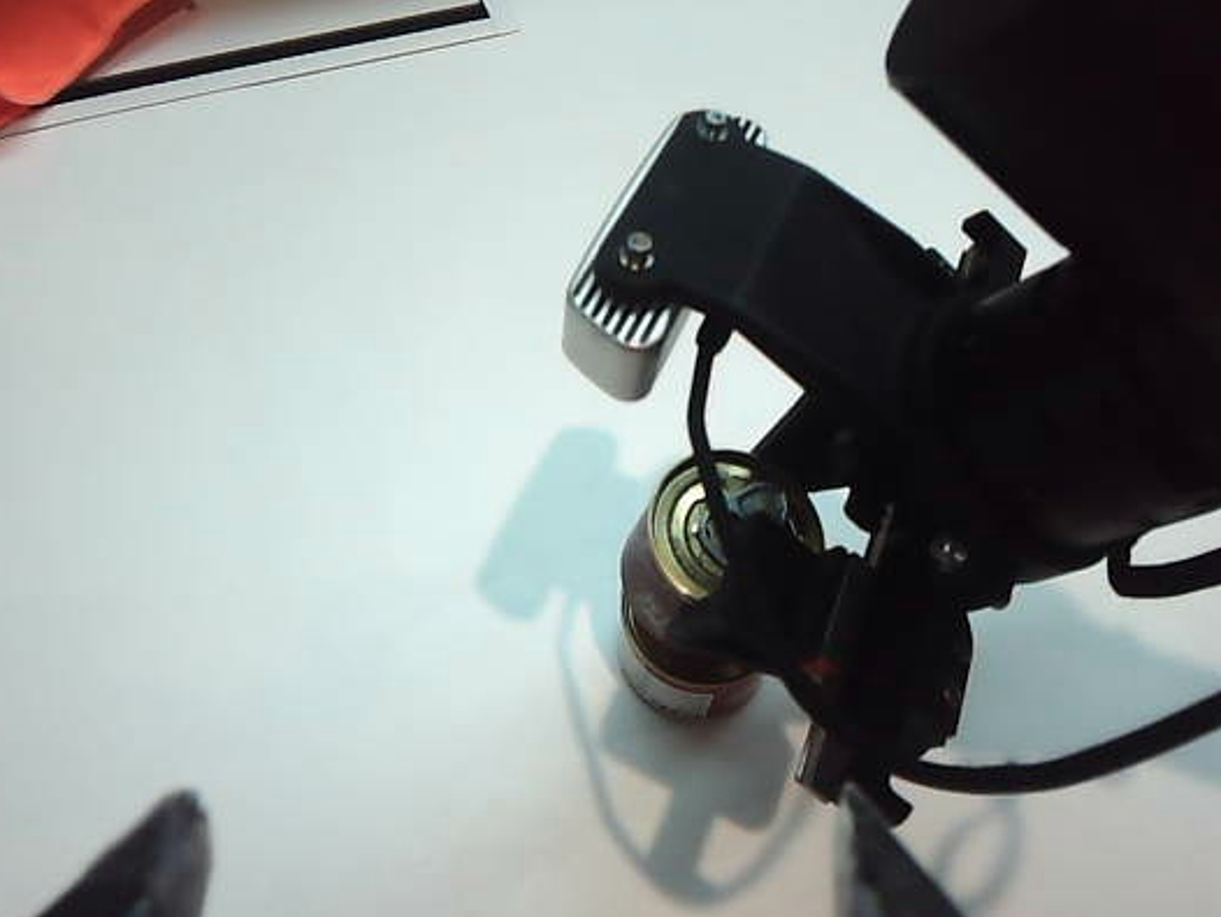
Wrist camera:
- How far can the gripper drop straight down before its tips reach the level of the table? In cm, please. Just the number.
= 25.7
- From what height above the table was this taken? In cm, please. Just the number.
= 35.8
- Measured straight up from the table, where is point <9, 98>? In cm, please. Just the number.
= 1.7
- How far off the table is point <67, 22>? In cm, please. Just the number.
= 1.7
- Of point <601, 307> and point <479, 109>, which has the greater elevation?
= point <601, 307>
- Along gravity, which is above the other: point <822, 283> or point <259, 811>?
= point <822, 283>
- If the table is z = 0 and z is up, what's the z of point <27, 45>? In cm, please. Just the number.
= 1.5
